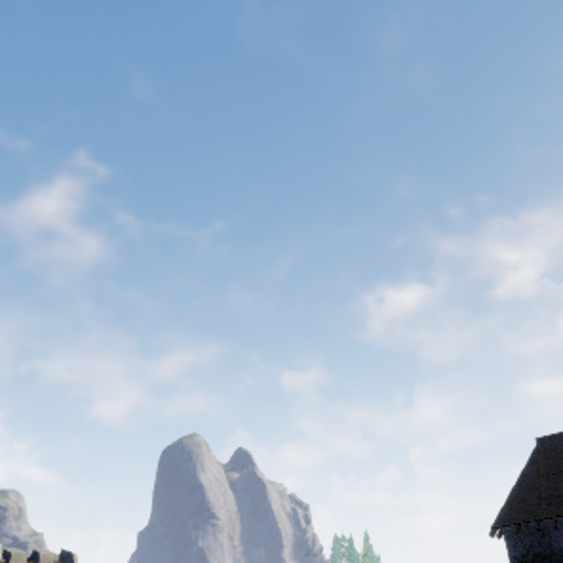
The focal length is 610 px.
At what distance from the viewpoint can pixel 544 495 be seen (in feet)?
120

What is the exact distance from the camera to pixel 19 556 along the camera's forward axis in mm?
51673

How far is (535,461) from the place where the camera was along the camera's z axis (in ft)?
129

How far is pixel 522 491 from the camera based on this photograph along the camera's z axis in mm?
37947

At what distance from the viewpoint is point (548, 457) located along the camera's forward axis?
3876cm

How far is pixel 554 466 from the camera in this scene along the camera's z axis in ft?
124

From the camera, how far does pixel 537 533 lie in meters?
35.8

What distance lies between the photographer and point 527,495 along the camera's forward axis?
37.4 meters
